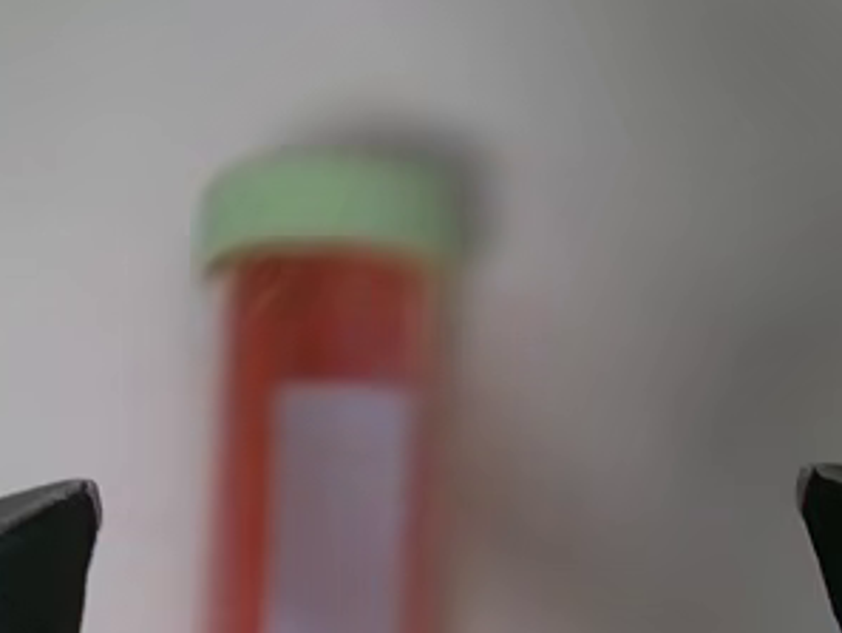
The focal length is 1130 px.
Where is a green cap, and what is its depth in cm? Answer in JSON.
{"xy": [293, 200], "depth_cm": 15.1}
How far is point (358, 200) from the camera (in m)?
0.153
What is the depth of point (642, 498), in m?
0.154
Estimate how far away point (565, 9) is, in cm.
16.5
